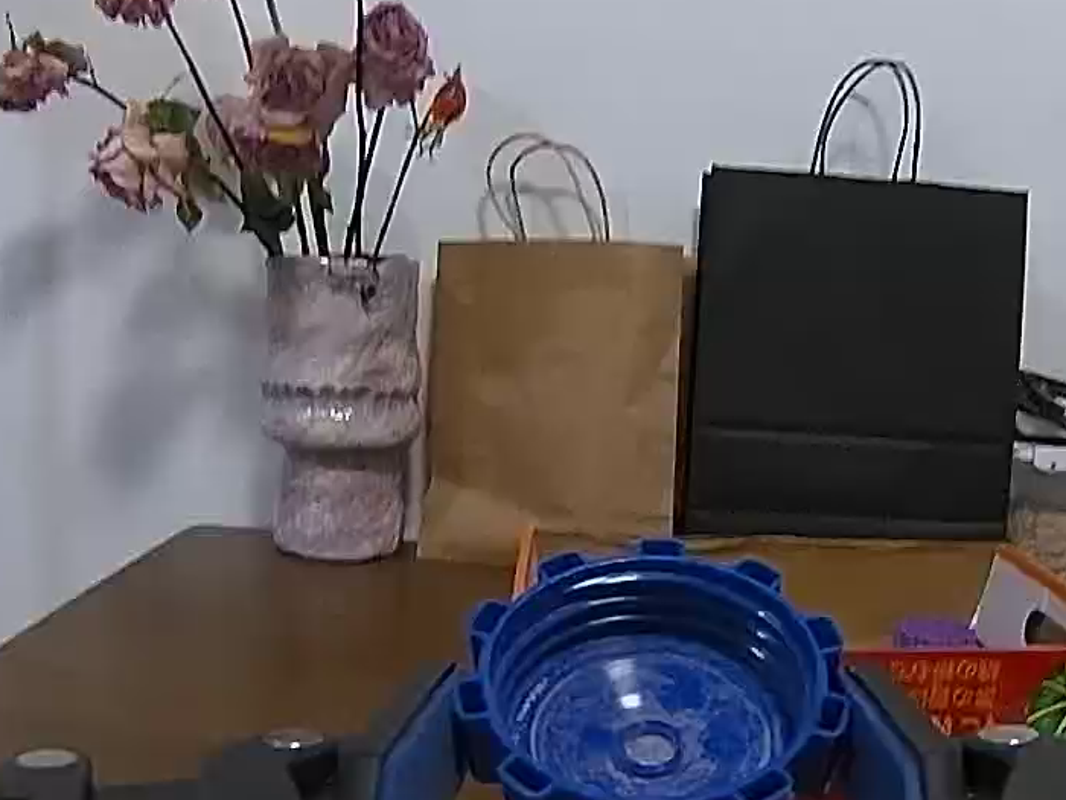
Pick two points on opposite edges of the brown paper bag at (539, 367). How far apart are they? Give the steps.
True span ≈ 20.6 cm
Opposite edges: (429, 362), (677, 375)
Span in pixels = √((677 - 429)² + (375 - 362)²) = 248 px
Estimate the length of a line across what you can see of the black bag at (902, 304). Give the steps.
True span ≈ 25.2 cm
Opposite edges: (696, 290), (1020, 312)
Span in pixels = √((1020 - 696)² + (312 - 290)²) = 325 px
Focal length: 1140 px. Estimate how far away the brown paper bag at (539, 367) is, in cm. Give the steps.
Distance = focal length × true span / span in pixels = 1140 × 20.6 / 248 = 94.7 cm
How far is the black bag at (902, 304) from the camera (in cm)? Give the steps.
Distance = focal length × true span / span in pixels = 1140 × 25.2 / 325 = 88.4 cm
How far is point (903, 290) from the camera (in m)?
0.852
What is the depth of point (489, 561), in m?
0.901
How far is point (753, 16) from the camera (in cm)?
92.9
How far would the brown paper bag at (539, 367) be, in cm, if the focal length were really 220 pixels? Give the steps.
Distance = focal length × true span / span in pixels = 220 × 20.6 / 248 = 18.3 cm
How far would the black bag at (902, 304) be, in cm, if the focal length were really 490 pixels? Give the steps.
Distance = focal length × true span / span in pixels = 490 × 25.2 / 325 = 38.0 cm
